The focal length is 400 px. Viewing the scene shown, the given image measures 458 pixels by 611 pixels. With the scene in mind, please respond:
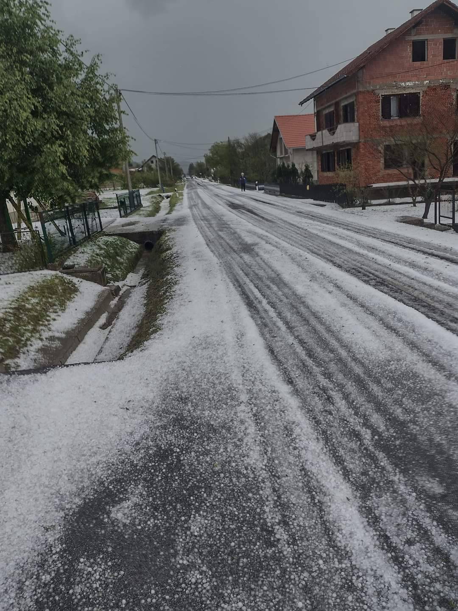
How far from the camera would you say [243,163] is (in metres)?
61.6

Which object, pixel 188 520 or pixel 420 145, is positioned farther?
pixel 420 145

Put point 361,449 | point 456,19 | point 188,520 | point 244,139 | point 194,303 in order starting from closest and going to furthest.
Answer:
point 188,520 < point 361,449 < point 194,303 < point 456,19 < point 244,139

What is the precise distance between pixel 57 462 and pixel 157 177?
71920mm

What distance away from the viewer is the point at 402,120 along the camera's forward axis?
24.5 metres

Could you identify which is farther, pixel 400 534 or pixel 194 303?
pixel 194 303

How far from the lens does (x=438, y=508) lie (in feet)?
10.6

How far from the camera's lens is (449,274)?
8484 millimetres

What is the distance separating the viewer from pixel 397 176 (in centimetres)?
2505

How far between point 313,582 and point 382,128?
26.7 meters

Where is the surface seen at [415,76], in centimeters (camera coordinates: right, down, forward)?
(1139, -1398, 2438)

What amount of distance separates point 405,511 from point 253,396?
2152mm

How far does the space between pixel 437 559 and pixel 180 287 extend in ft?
24.6

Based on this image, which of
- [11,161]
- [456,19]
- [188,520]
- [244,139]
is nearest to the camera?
[188,520]

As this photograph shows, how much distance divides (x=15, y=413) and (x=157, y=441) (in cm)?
196

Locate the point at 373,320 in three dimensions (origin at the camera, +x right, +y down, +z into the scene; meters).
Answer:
(2.41, 0.24, 6.68)

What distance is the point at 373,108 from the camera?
24344 mm

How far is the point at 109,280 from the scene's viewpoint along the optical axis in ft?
40.7

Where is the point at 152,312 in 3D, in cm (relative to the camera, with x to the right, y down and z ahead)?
(-169, 15, 878)

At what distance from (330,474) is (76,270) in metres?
9.74

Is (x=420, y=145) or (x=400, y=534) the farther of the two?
(x=420, y=145)

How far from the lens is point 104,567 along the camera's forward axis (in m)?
3.03

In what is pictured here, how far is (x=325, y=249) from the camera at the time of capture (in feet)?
38.2
